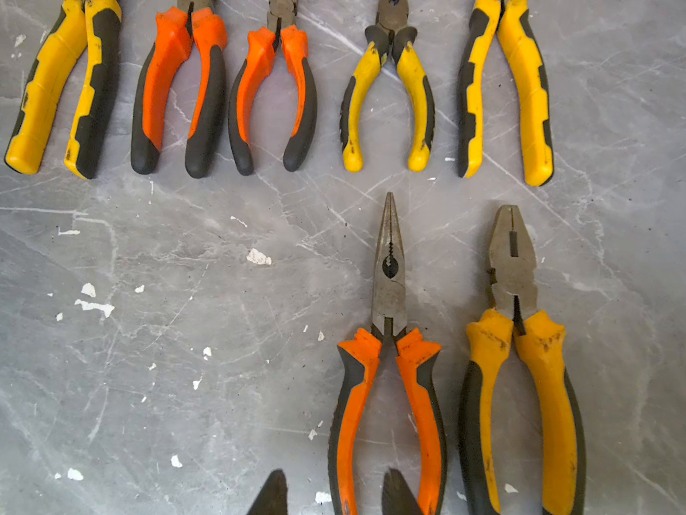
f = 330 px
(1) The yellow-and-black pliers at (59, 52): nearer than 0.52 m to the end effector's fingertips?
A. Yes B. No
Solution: A.
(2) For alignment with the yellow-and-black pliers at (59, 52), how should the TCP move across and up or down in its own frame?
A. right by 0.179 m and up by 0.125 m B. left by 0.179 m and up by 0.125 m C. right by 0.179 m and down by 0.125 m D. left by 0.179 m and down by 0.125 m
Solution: B.
